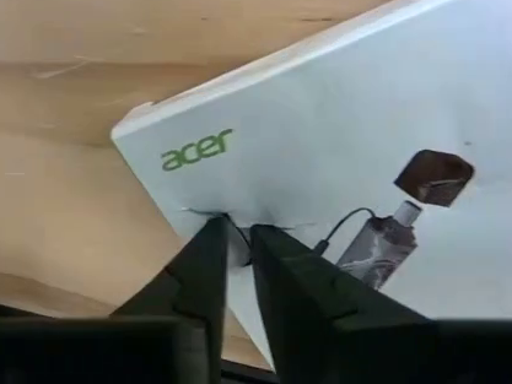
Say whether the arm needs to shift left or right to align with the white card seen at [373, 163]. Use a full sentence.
To reach the white card seen at [373, 163], the hand has to go right.
